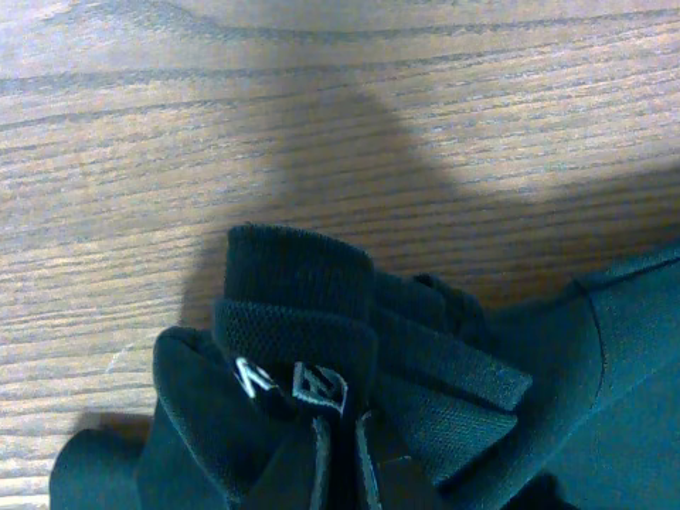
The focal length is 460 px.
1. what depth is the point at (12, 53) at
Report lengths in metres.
0.218
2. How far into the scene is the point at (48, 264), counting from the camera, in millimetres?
224
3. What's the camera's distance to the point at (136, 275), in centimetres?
22.1
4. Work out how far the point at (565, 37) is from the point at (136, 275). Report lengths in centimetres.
22.3
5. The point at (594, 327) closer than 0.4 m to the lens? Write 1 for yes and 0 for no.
1
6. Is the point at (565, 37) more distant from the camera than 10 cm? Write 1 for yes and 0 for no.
1
